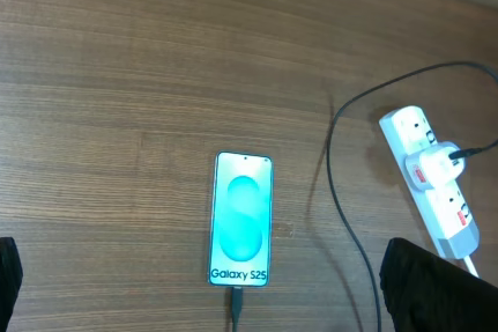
estimated width of the phone seen at [244, 170]:
7 cm
the white adapter seen at [421, 154] distance from lens:
46 cm
the phone seen at [244, 170] camera depth:
44 cm
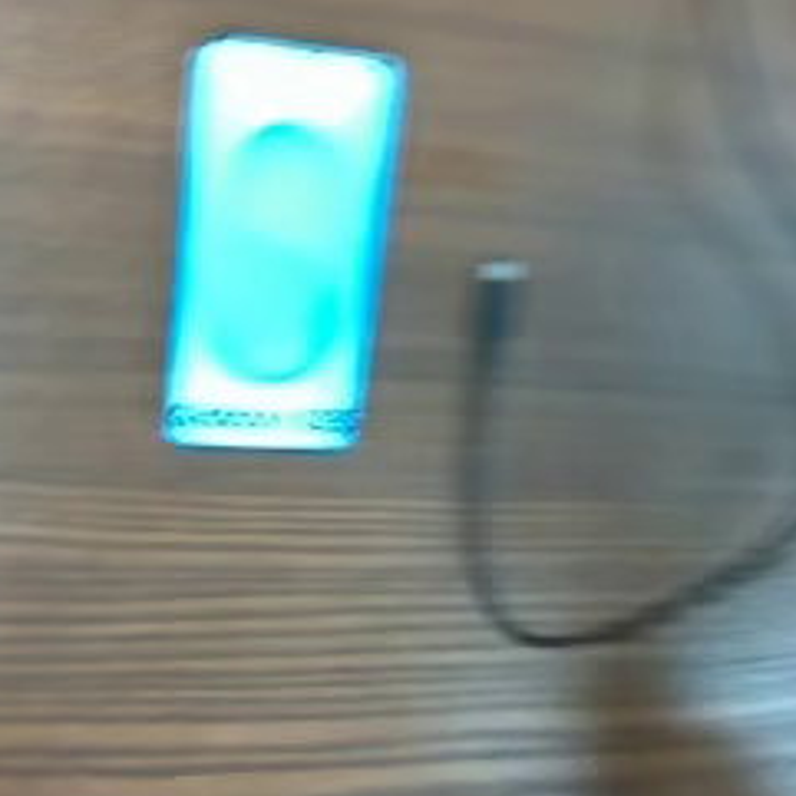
the phone seen at [295, 104] distance from lens:
37 cm
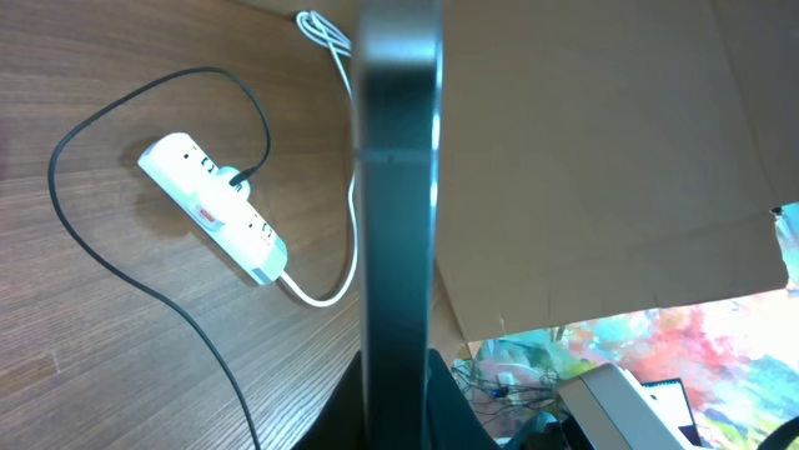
the white adapter seen at [176, 163] distance from lens:
43 cm
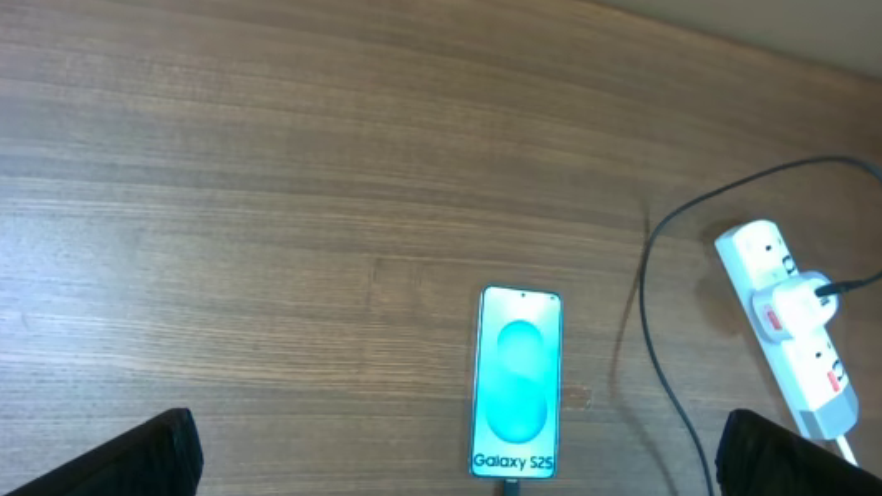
the phone seen at [521, 314] distance from lens:
44 cm
